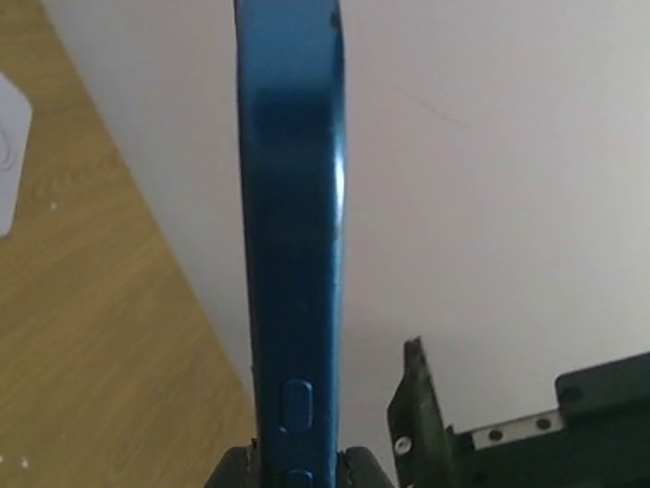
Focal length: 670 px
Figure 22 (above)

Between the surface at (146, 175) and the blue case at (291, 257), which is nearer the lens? blue case at (291, 257)
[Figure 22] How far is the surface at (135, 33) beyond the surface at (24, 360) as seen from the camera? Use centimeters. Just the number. 27
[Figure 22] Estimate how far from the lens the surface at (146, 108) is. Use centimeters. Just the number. 74
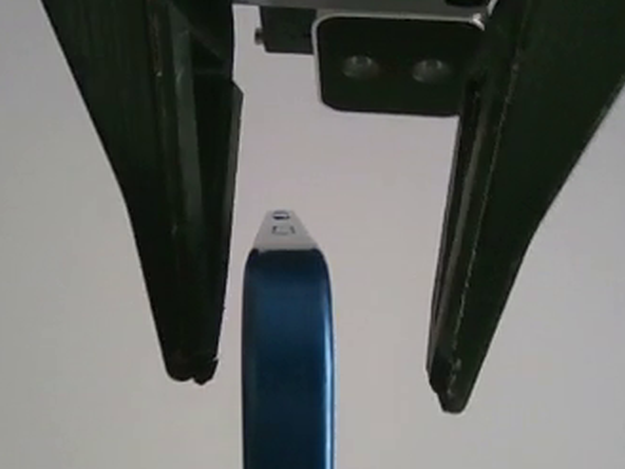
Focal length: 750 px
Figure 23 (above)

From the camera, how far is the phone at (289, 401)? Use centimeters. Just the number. 7
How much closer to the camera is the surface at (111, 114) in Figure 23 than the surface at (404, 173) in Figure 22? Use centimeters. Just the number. 62
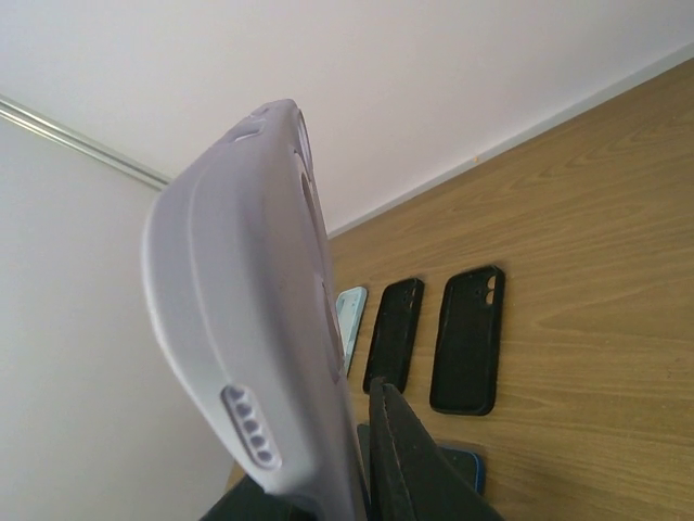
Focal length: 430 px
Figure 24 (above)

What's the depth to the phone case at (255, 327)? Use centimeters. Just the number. 5
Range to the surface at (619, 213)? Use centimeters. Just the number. 35
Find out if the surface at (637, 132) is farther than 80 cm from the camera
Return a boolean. False
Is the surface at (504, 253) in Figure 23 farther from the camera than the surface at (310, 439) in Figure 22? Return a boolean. True
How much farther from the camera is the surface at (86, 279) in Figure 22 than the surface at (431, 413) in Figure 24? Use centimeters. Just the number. 11
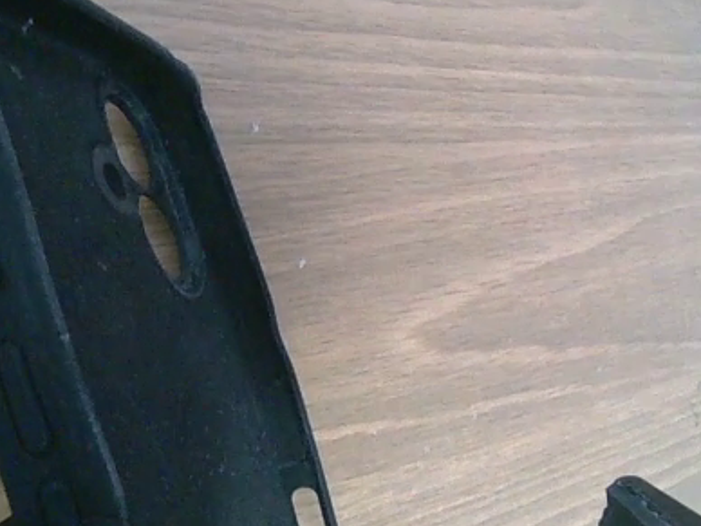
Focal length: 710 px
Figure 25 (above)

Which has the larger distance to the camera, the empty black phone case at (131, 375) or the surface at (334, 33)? surface at (334, 33)
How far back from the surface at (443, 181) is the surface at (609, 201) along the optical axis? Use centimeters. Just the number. 3
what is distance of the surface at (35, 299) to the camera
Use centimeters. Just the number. 7
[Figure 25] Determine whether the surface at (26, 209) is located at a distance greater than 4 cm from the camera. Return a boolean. True
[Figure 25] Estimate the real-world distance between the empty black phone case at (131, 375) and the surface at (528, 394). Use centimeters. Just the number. 12
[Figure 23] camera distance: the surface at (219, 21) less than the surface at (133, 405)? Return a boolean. True
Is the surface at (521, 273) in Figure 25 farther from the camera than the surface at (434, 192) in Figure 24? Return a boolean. False
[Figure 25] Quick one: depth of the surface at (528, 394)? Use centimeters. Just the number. 18
